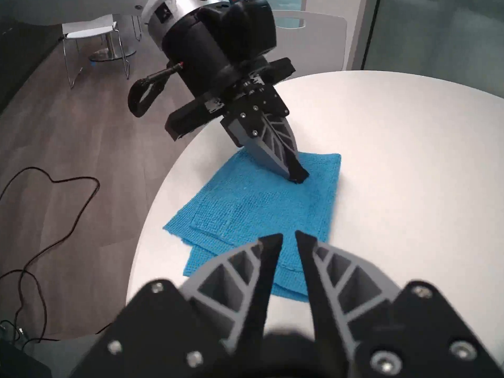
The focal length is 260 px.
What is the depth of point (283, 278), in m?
0.18
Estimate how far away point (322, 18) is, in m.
0.94
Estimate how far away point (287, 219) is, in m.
0.22
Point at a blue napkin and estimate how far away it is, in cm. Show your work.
Location: (247, 203)
Edge pixels: (191, 199), (329, 229)
Apparent size = √((329 − 191)² + (229 − 199)²) = 141 px
True size ≈ 12.3 cm
Depth = focal length × true size ÷ apparent size = 260 × 12.3 ÷ 141 = 22.7 cm
